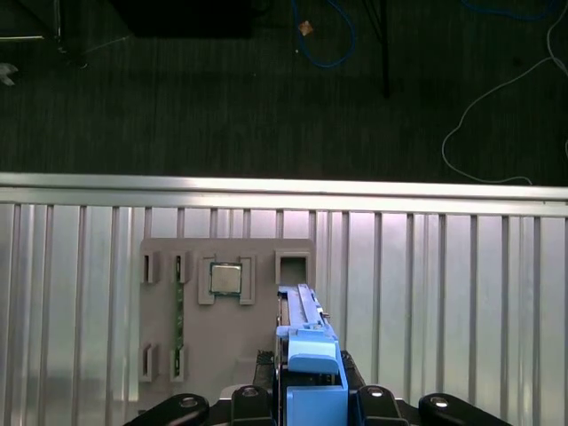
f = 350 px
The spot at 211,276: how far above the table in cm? 2.0
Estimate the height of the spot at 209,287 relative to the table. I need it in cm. 2.0
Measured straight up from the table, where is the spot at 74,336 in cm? 0.0
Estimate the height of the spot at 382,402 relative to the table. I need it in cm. 32.1
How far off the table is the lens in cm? 42.4
